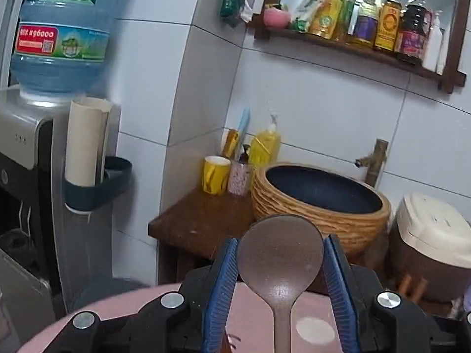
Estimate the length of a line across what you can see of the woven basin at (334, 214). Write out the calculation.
Actual size ≈ 34.1 cm
Opposite edges: (254, 177), (383, 230)
Size in pixels = √((383 - 254)² + (230 - 177)²) = 139 px
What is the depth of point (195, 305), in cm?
7.6
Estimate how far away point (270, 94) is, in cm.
103.0
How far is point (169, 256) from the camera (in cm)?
81.9
